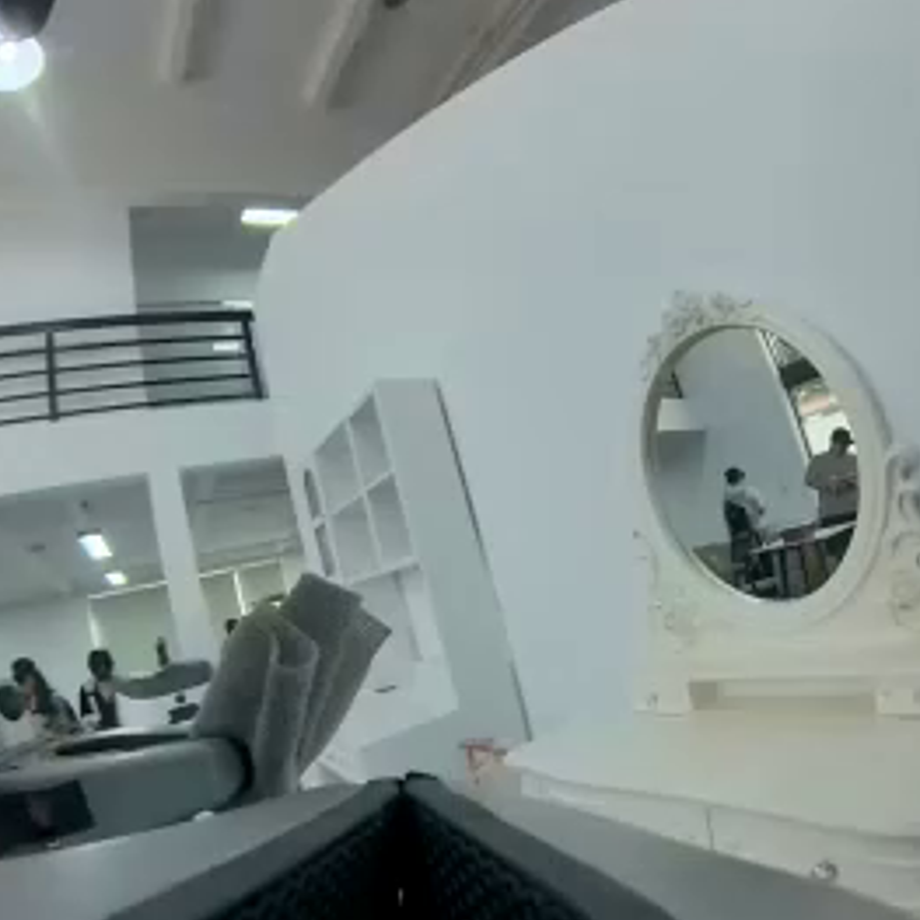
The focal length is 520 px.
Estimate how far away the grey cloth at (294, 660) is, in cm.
20.5
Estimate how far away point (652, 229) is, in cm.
101.9
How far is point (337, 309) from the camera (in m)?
2.472
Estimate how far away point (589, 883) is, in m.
0.071
